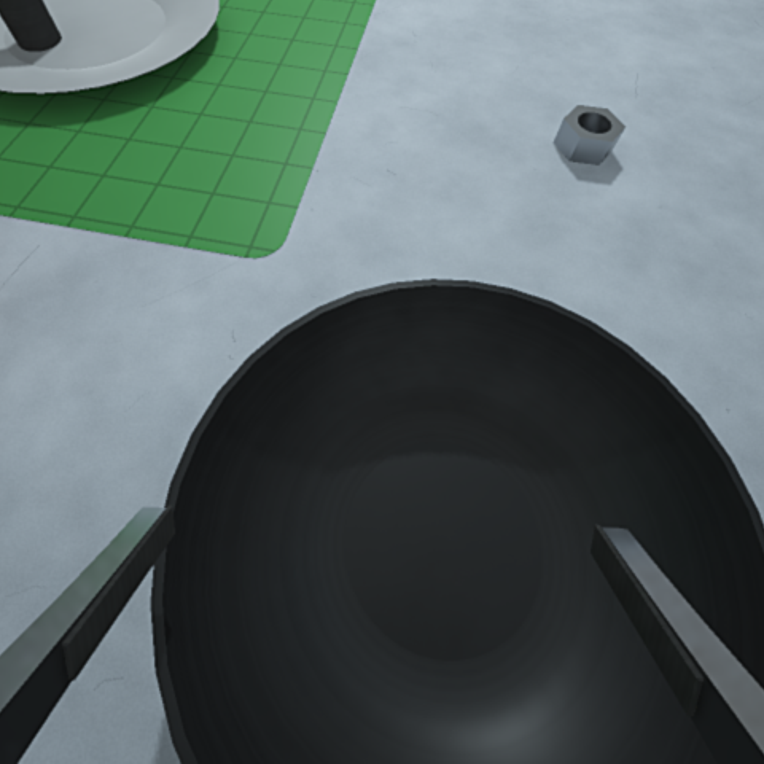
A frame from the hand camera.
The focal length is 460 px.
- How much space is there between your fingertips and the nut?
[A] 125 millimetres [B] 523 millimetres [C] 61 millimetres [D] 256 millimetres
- [D] 256 millimetres
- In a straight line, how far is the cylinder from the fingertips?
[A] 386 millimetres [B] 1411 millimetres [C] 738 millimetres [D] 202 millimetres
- [A] 386 millimetres
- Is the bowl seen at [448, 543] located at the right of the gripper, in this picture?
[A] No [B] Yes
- [B] Yes
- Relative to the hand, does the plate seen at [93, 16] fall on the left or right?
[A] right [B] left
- [B] left
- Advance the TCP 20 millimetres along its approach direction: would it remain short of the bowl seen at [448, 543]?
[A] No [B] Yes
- [B] Yes
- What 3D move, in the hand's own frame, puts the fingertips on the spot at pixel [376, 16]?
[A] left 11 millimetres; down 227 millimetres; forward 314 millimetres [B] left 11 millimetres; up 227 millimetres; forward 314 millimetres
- [B] left 11 millimetres; up 227 millimetres; forward 314 millimetres
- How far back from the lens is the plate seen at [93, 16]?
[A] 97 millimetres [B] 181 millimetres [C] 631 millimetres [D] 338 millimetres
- [D] 338 millimetres
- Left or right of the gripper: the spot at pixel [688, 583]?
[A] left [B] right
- [B] right
